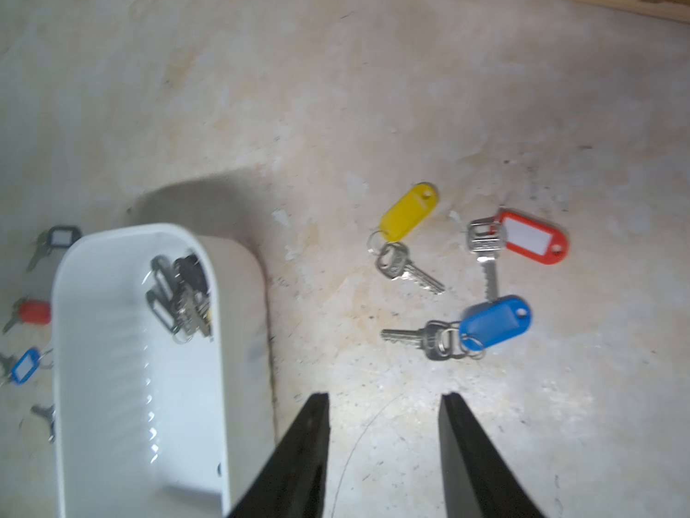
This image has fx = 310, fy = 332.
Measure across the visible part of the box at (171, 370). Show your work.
True span ≈ 16.0 cm
Opposite edges: (53, 374), (271, 368)
Apparent span = sqrt((271 - 53)^2 + (374 - 368)^2) = 218 px
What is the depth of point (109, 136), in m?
0.327
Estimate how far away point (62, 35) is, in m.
0.354
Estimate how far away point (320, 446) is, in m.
0.086
